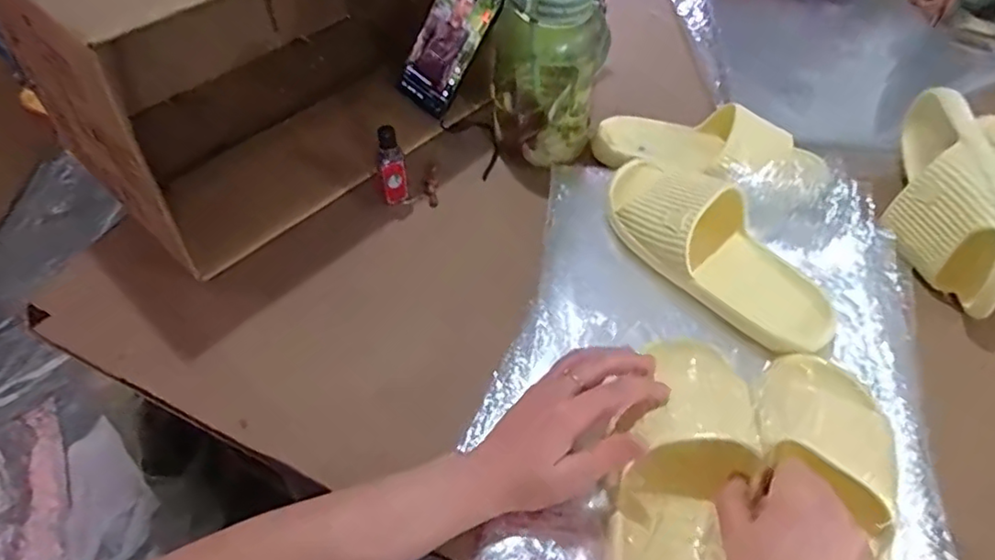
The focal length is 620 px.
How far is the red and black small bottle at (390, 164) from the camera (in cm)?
62.8
